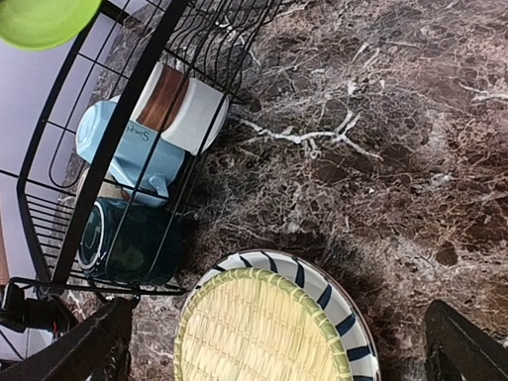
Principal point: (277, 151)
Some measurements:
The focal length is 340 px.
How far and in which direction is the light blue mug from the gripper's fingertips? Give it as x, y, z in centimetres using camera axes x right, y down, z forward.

(-14.6, -6.4, 24.2)

